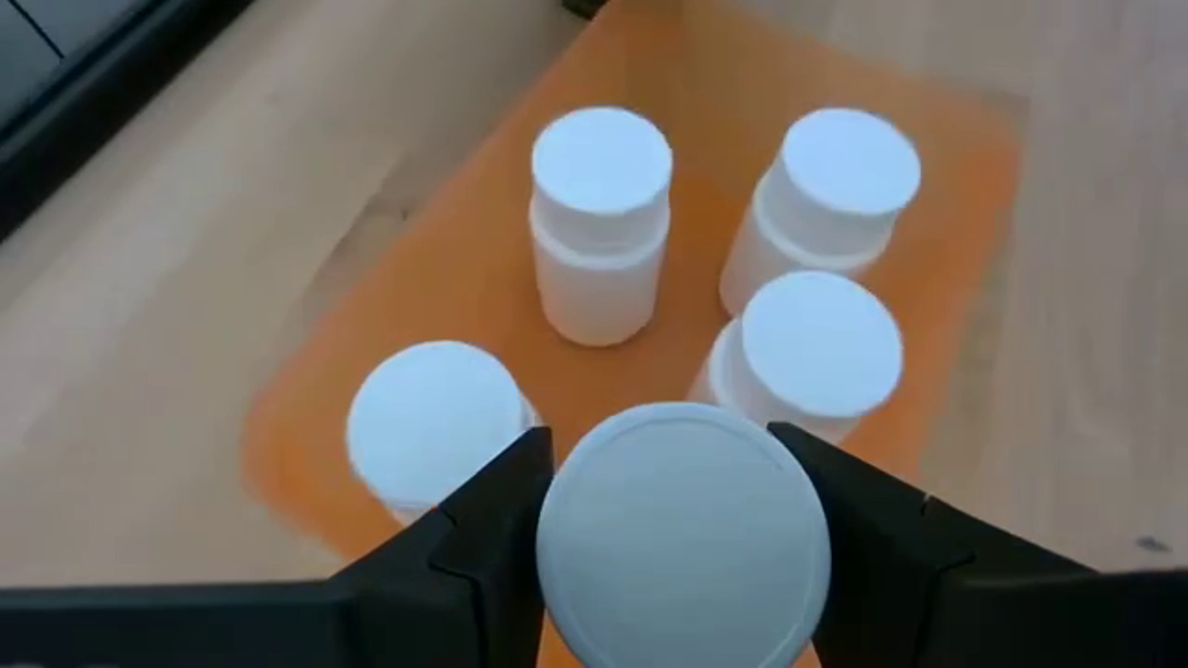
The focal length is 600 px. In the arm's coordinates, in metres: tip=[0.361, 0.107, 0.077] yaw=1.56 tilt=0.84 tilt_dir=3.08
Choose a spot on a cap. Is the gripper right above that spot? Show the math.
Cap: at (685, 529)
Spot straight below the gripper: (654, 445)
Error right in the picture ≈ -0.001 m
Error up in the picture ≈ -0.021 m
Picture right, in the arm's axes = (cos(yaw), sin(yaw)) = (cos(1.56), sin(1.56)) = (0.011, 1.000)
Picture up, in the arm's axes = (-sin(yaw), cos(yaw)) = (-1.000, 0.011)
Move = error right × picture right + error up × picture up = -0.001 × (0.011, 1.000) + (-0.021) × (-1.000, 0.011) = (0.021, -0.001) m
New position = tip + move = (0.361, 0.107) + (0.021, -0.001) = (0.382, 0.106) m
Distance to move = √(0.021² + (-0.001)²) = 0.021 m
Lined up (within 0.02 m)? 0.021 ≥ 0.02, so no
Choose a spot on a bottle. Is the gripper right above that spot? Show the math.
Bottle: at (437, 427)
Spot straight below the gripper: (654, 445)
Error right in the picture ≈ -0.042 m
Error up in the picture ≈ 0.008 m
Picture right, in the arm's axes = (cos(yaw), sin(yaw)) = (cos(1.56), sin(1.56)) = (0.011, 1.000)
Picture up, in the arm's axes = (-sin(yaw), cos(yaw)) = (-1.000, 0.011)
Move = error right × picture right + error up × picture up = -0.042 × (0.011, 1.000) + 0.008 × (-1.000, 0.011) = (-0.008, -0.042) m
New position = tip + move = (0.361, 0.107) + (-0.008, -0.042) = (0.353, 0.065) m
Distance to move = √((-0.008)² + (-0.042)²) = 0.043 m
Lined up (within 0.02 m)? 0.043 ≥ 0.02, so no
